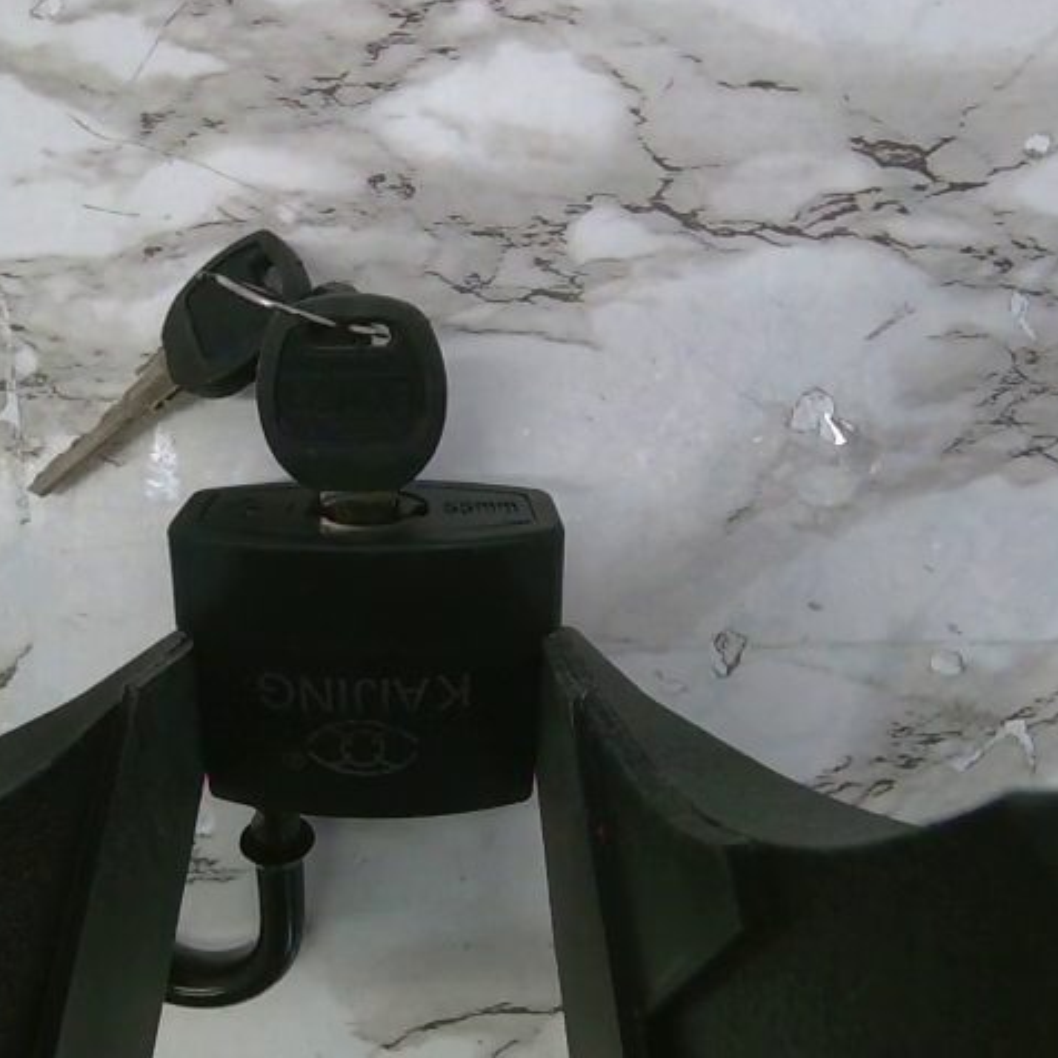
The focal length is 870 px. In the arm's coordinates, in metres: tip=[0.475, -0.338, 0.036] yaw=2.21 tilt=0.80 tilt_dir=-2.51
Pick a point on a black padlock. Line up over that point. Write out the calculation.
Black padlock: pixel (365, 656)
Going straight down, the gripper lands at: (372, 644)
Gap right in the picture ≈ 0.000 m
Gap up in the picture ≈ 0.003 m
Picture right, in the arm's axes = (cos(yaw), sin(yaw)) = (cos(2.21), sin(2.21)) = (-0.597, 0.803)
Picture up, in the arm's axes = (-sin(yaw), cos(yaw)) = (-0.803, -0.597)
Move = gap right · picture right + gap up · picture up = 0.000 · (-0.597, 0.803) + 0.003 · (-0.803, -0.597) = (-0.002, -0.002) m
Target = tip + move = (0.475, -0.338) + (-0.002, -0.002) = (0.473, -0.340) m
Length of the move = √((-0.002)² + (-0.002)²) = 0.003 m
Lined up before the move (within 0.02 m)? 0.003 < 0.02, so yes
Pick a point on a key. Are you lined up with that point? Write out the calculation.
Key: pixel (221, 312)
Going straight down, the gripper lands at: (372, 644)
Gap right in the picture ≈ -0.023 m
Gap up in the picture ≈ 0.055 m
Picture right, in the arm's axes = (cos(yaw), sin(yaw)) = (cos(2.21), sin(2.21)) = (-0.597, 0.803)
Picture up, in the arm's axes = (-sin(yaw), cos(yaw)) = (-0.803, -0.597)
Move = gap right · picture right + gap up · picture up = -0.023 · (-0.597, 0.803) + 0.055 · (-0.803, -0.597) = (-0.030, -0.051) m
Target = tip + move = (0.475, -0.338) + (-0.030, -0.051) = (0.445, -0.389) m
Length of the move = √((-0.030)² + (-0.051)²) = 0.059 m
Lined up (within 0.02 m)? 0.059 ≥ 0.02, so no
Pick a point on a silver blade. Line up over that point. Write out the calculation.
Silver blade: pixel (152, 390)
Going straight down, the gripper lands at: (372, 644)
Gap right in the picture ≈ -0.039 m
Gap up in the picture ≈ 0.044 m
Picture right, in the arm's axes = (cos(yaw), sin(yaw)) = (cos(2.21), sin(2.21)) = (-0.597, 0.803)
Picture up, in the arm's axes = (-sin(yaw), cos(yaw)) = (-0.803, -0.597)
Move = gap right · picture right + gap up · picture up = -0.039 · (-0.597, 0.803) + 0.044 · (-0.803, -0.597) = (-0.012, -0.058) m
Target = tip + move = (0.475, -0.338) + (-0.012, -0.058) = (0.463, -0.396) m
Length of the move = √((-0.012)² + (-0.058)²) = 0.059 m
Lined up before the move (within 0.02 m)? 0.059 ≥ 0.02, so no
